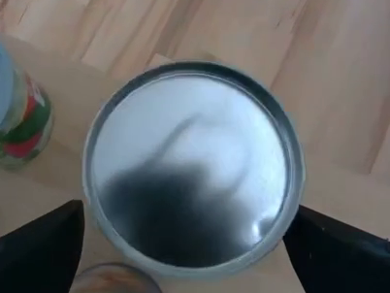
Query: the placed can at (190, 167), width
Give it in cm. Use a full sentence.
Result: The estimated width of the placed can at (190, 167) is 6.3 centimetres.
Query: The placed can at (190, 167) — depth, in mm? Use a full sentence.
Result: Relative to the camera, the placed can at (190, 167) sits at a depth of 92 millimetres.
